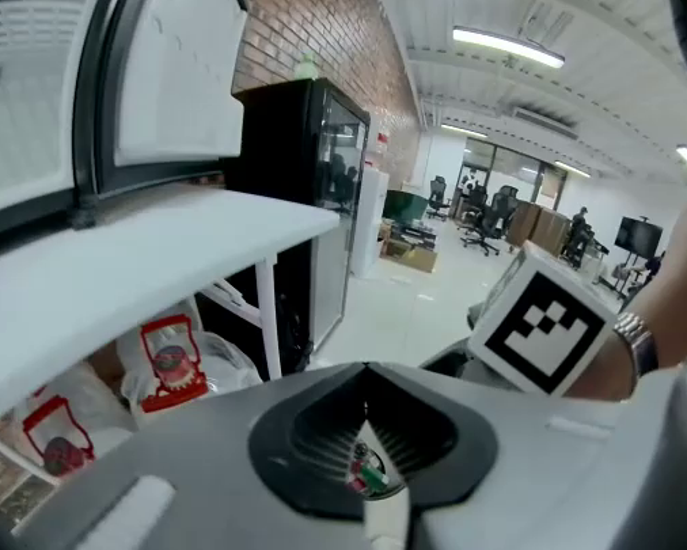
Which one is deeper in the image, the spot at 249,234 or the spot at 205,294?
=> the spot at 205,294
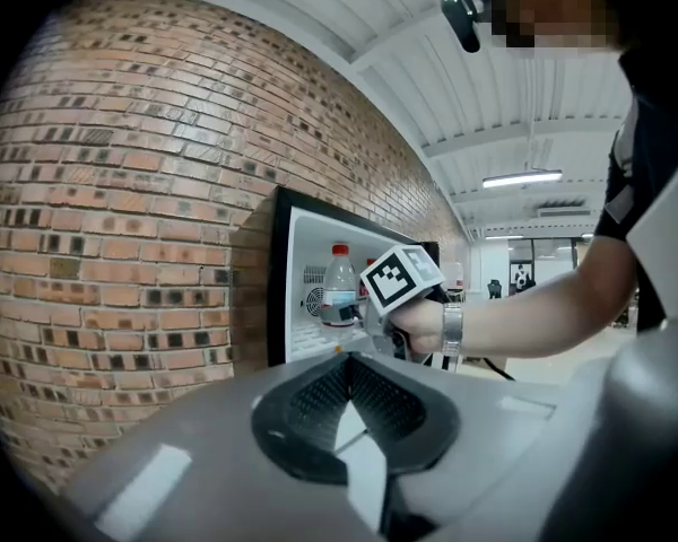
Which one is deeper in the image, the spot at 497,261 or the spot at 467,190?
=> the spot at 497,261
